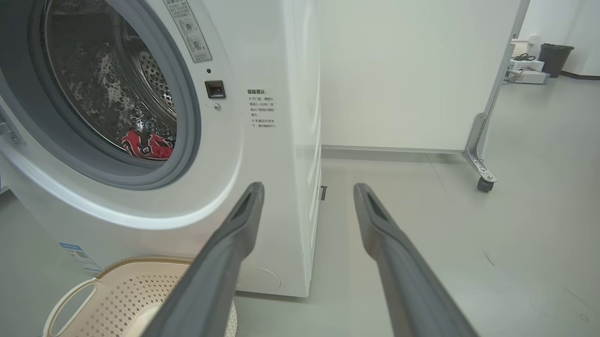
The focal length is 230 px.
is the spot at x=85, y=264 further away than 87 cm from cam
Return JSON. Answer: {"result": false}
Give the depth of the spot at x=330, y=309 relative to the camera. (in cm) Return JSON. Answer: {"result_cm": 50.1}
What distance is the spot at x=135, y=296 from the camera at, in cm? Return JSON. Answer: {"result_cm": 49.0}
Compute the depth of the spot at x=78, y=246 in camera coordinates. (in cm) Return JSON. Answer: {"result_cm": 49.4}
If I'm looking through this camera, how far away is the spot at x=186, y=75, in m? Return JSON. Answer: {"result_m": 0.266}
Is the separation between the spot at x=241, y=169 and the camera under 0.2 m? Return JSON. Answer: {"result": false}
